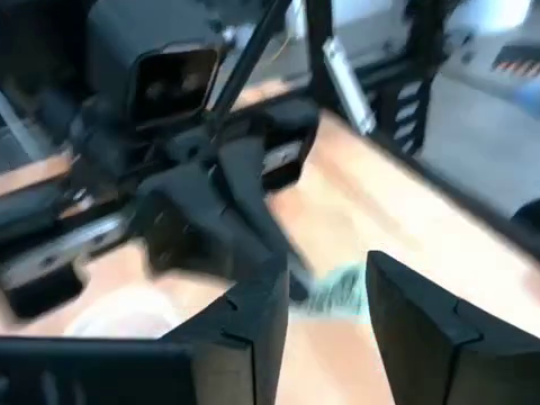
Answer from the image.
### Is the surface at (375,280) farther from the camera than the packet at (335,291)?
No.

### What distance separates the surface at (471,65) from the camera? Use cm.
243.7 centimetres.

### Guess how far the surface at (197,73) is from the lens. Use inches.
6.5 inches.

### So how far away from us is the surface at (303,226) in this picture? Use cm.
42.7 centimetres.

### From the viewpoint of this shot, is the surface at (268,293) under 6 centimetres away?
No.

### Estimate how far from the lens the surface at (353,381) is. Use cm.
29.0 centimetres.

